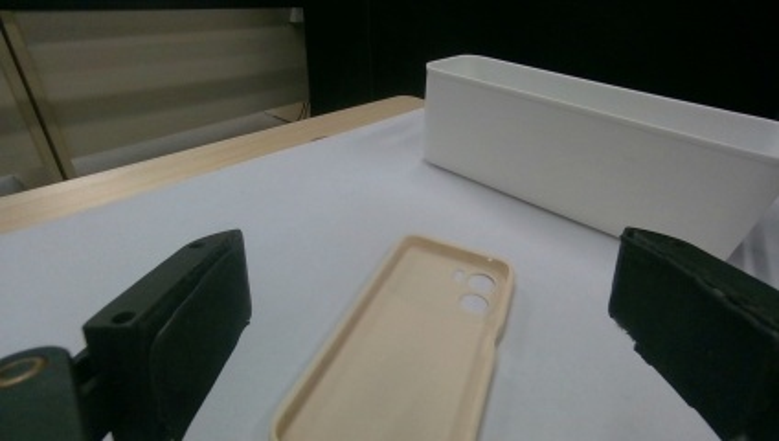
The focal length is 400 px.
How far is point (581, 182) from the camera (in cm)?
31.2
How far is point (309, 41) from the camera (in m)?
1.303
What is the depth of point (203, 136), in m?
1.516
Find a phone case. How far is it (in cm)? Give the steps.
Pixel: (394, 384)
Opposite edges: (332, 335), (491, 374)
Apparent size = √((491 − 332)² + (374 − 335)²) = 164 px
Physical size ≈ 8.4 cm
Depth = focal length × physical size / apparent size = 400 × 8.4 / 164 = 20.5 cm
